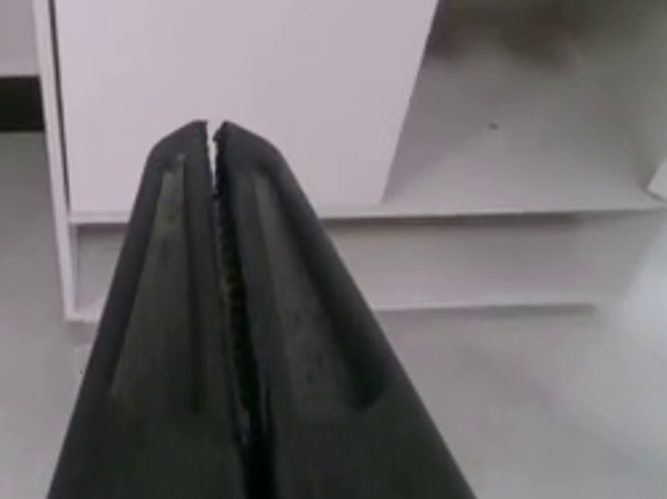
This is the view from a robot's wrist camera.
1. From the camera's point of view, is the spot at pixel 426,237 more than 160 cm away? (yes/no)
no
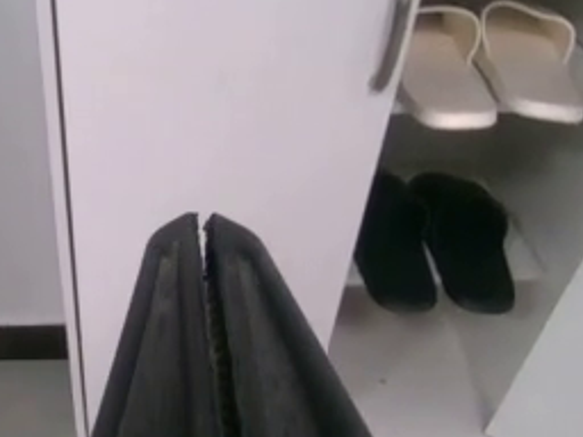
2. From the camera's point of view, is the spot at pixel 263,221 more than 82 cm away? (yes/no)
no
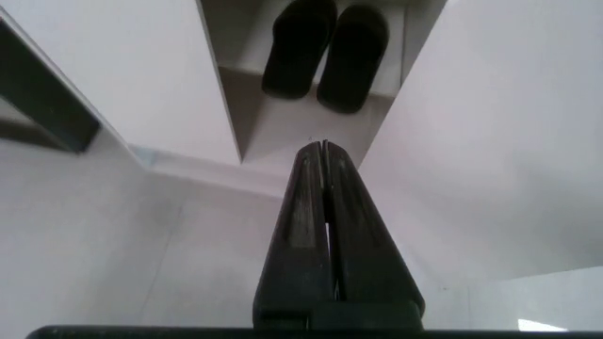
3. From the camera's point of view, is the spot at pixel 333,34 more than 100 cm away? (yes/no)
no
